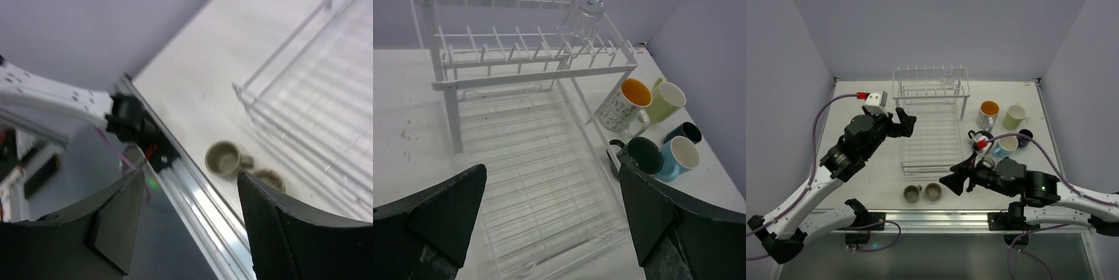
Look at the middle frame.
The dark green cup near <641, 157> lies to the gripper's right.
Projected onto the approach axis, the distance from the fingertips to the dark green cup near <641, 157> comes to 24.2 cm.
